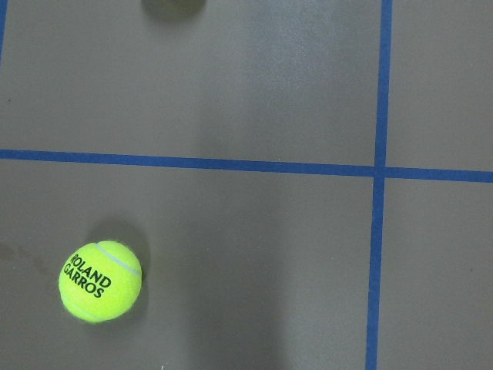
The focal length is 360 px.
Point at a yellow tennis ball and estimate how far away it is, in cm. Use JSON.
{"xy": [100, 279], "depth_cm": 29.0}
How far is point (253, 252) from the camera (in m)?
0.340
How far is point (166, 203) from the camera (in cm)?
35.2
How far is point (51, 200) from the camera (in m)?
0.365
